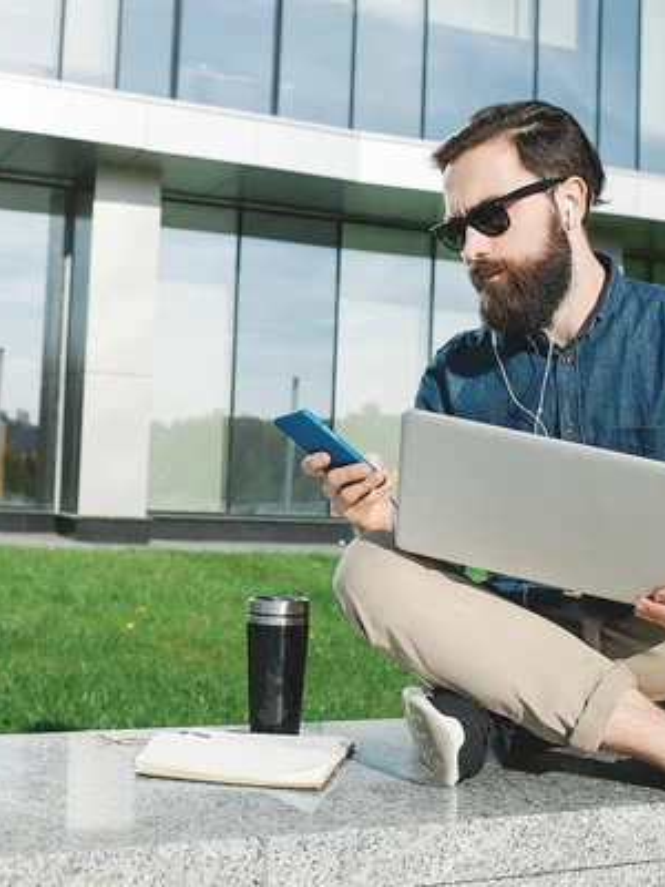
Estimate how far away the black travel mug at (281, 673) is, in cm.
330.7
